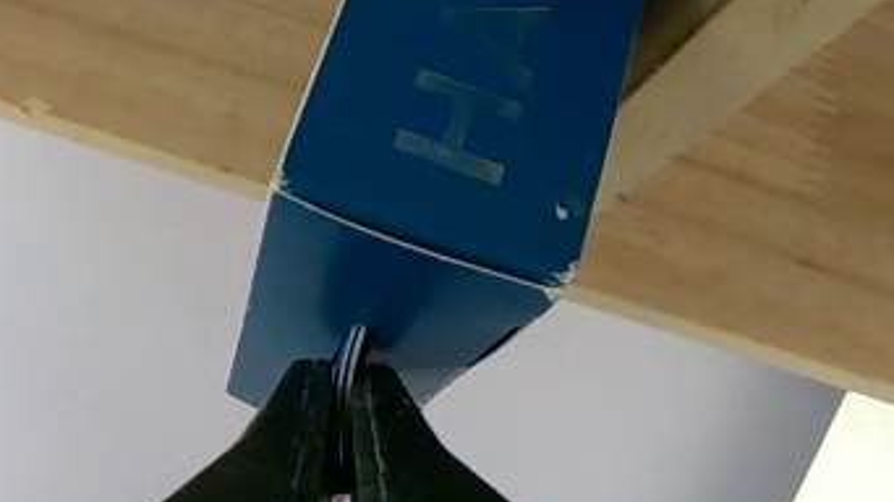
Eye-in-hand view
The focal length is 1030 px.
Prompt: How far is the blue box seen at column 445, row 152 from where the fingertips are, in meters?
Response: 0.047

